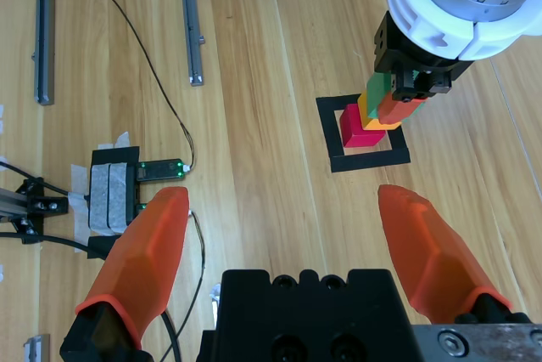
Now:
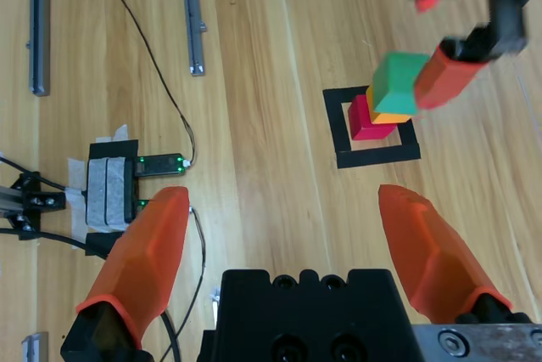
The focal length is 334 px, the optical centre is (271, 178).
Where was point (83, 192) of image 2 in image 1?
[86, 197]
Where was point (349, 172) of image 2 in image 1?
[343, 175]
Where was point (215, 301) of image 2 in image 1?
[215, 301]
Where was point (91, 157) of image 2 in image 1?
[93, 163]
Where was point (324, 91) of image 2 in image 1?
[317, 99]
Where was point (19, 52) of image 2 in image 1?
[25, 63]
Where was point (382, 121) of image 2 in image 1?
[373, 127]
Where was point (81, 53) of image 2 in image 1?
[85, 64]
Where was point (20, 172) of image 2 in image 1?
[25, 178]
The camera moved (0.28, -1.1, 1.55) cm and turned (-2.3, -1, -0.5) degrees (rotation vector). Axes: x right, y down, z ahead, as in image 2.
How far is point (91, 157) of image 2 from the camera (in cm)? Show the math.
Same point in image 1: (93, 163)
Lens distortion: small
Corrected for the turn = (93, 163) rotated by (2.3, 1, 0.5) degrees = (100, 148)
Disparity in x = 100 − 91 = 9 px, too small to triangulate
Estimated depth ≈ 38.1 cm
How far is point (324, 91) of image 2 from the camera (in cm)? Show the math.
Same point in image 1: (317, 99)
Lens distortion: small
Corrected for the turn = (317, 99) rotated by (2.3, 1, 0.5) degrees = (324, 85)
Disparity in y = 85 − 91 = -6 px, too small to triangulate
Estimated depth ≈ 41.2 cm
